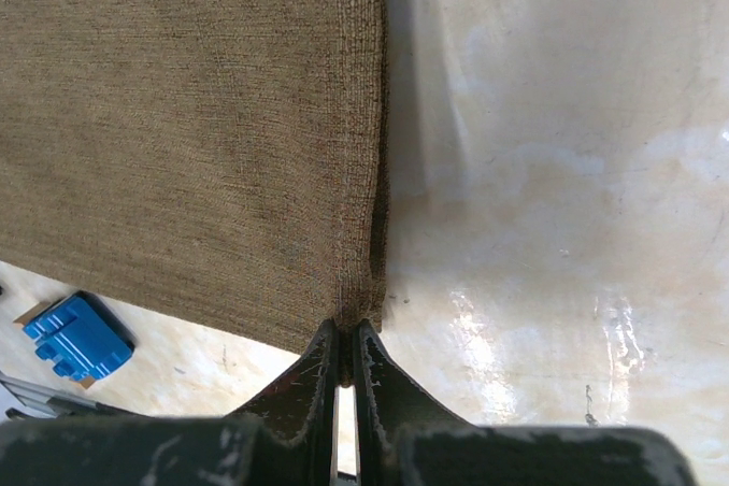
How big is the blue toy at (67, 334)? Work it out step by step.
Actual size ≈ 5.8 cm
Edge pixels: (45, 310), (106, 376)
Size in the image = √((106 − 45)² + (376 − 310)²) = 90 px
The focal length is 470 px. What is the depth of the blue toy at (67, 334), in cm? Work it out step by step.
Distance from the camera = focal length × actual size ÷ size in the image = 470 × 5.8 ÷ 90 = 30.3 cm
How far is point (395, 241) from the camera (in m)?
0.151
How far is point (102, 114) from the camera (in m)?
0.174
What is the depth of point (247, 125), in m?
0.143
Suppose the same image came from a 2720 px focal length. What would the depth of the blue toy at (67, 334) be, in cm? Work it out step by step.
Distance from the camera = focal length × actual size ÷ size in the image = 2720 × 5.8 ÷ 90 = 175.3 cm
